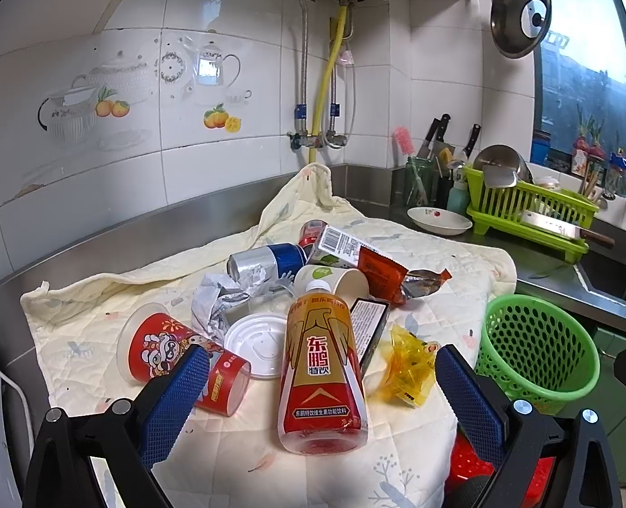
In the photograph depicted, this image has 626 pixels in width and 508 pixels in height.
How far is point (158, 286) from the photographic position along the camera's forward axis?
0.424 metres

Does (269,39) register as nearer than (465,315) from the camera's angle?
No

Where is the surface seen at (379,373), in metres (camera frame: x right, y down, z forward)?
(0.071, 0.128, 0.277)

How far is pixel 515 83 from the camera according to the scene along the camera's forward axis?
0.658 meters

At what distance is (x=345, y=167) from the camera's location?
0.932 metres

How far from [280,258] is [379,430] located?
0.264 metres

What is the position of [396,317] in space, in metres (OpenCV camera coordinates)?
(0.112, 0.086, 0.362)

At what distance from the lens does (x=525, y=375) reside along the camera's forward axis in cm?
46.2

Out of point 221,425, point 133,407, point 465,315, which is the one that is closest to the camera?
point 133,407

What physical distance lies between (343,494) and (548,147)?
1150 mm

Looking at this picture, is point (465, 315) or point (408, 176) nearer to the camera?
point (465, 315)

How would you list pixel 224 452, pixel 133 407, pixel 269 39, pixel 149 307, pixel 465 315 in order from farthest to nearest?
1. pixel 269 39
2. pixel 465 315
3. pixel 149 307
4. pixel 224 452
5. pixel 133 407

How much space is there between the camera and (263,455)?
18.8 centimetres

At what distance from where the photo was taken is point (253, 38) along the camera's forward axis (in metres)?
0.499

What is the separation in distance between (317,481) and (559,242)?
0.769 metres

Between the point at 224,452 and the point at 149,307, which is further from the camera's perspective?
the point at 149,307

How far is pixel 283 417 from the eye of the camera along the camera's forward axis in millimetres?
171

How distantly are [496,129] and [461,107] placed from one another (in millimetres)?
147

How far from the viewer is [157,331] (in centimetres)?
22.0

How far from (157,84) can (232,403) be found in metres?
0.511

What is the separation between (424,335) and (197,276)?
1.230 ft

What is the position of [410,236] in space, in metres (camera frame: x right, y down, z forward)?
(0.224, -0.041, 0.620)

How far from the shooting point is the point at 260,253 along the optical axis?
0.399 metres
